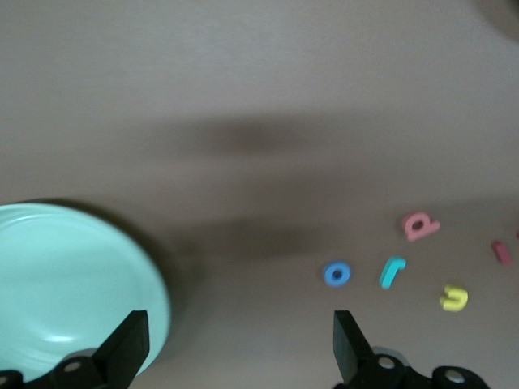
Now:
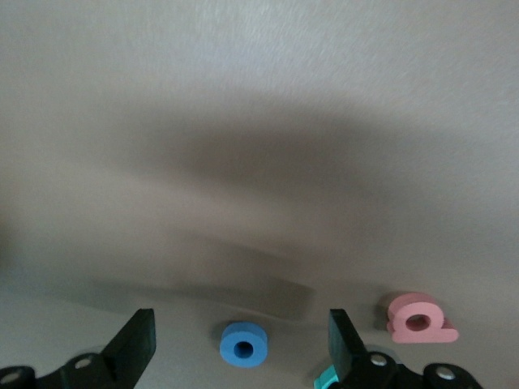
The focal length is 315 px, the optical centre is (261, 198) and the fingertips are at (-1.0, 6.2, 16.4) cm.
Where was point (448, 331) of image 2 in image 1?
[434, 223]
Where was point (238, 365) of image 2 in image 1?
[335, 285]
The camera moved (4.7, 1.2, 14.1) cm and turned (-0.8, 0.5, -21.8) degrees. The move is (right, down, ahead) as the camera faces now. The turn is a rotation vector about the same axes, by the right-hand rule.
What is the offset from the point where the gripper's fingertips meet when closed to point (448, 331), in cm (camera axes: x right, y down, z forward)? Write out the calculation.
Match in image 1: (434, 223)
Lens distortion: small
Without the rotation = (434, 223) rotated by (0.8, -0.5, 21.8) degrees = (409, 280)
Disparity in y = 280 − 331 = -51 px
Pixels from centre = 280 − 198 = 82 px
Depth = (focal length × move down − pixels from centre × move ahead) ÷ disparity = (315 × 1.2 − 82 × 14.1) ÷ (-51) = (378 − 1156.2) ÷ (-51) = -778.2 ÷ (-51) = 15.3 cm
Right of the camera = (x − centre x) × depth ÷ focal length = (448 − 261) × 15.3 ÷ 315 = 9.1 cm
Down from the camera = (y − centre y) × depth ÷ focal length = (331 − 198) × 15.3 ÷ 315 = 6.5 cm
Offset = (right, down, depth) − fingertips = (9.1, 6.5, 15.3) − (-1.0, 6.2, 16.4) = (10.1, 0.3, -1.1) cm
Would the fingertips close on that exact spot? no
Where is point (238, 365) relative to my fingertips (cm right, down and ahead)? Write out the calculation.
Match in image 1: (335, 285)
Lens distortion: small
Without the rotation = (335, 285) rotated by (0.8, -0.5, 21.8) degrees = (295, 301)
Disparity in y = 301 − 365 = -64 px
Pixels from centre = 301 − 198 = 103 px
Depth = (focal length × move down − pixels from centre × move ahead) ÷ disparity = (315 × 1.2 − 103 × 14.1) ÷ (-64) = (378 − 1452.3) ÷ (-64) = -1074.3 ÷ (-64) = 16.8 cm
Right of the camera = (x − centre x) × depth ÷ focal length = (238 − 261) × 16.8 ÷ 315 = -1.2 cm
Down from the camera = (y − centre y) × depth ÷ focal length = (365 − 198) × 16.8 ÷ 315 = 8.9 cm
Offset = (right, down, depth) − fingertips = (-1.2, 8.9, 16.8) − (-1.0, 6.2, 16.4) = (-0.2, 2.7, 0.4) cm
Would the fingertips close on that exact spot? no
